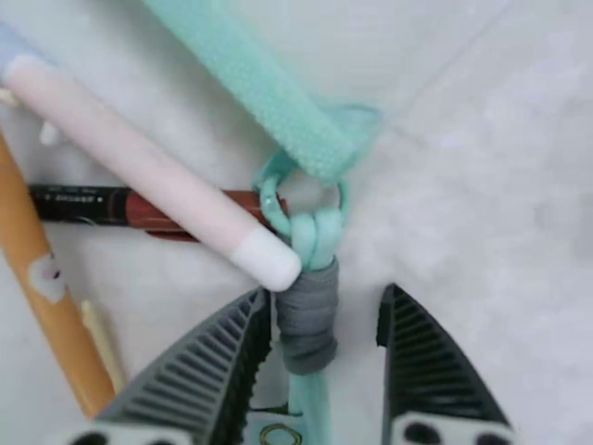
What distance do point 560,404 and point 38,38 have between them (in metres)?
0.187

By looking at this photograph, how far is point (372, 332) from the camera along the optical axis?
129 millimetres

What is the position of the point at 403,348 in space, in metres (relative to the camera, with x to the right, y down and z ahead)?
(0.025, 0.029, 0.097)

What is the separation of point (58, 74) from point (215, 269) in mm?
65

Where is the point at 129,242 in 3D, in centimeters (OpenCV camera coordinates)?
(-5.1, 0.5, 12.8)

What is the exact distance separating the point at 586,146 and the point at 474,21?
4.2 centimetres

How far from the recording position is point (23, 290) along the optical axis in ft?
0.377

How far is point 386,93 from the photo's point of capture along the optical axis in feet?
0.343

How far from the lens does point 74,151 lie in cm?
11.9

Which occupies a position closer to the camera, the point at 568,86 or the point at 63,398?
the point at 568,86

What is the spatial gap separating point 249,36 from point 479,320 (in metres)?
0.100

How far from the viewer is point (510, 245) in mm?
115

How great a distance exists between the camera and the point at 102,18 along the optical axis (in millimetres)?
106

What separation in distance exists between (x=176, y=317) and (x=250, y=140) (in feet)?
0.204

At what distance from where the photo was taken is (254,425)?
5.57 inches

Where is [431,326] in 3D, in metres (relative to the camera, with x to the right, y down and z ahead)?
(0.033, 0.025, 0.102)

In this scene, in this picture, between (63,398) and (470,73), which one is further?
(63,398)

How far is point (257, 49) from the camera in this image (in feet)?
0.290

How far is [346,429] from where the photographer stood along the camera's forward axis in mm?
143

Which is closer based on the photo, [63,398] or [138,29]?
[138,29]

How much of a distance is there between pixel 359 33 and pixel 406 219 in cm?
4.8
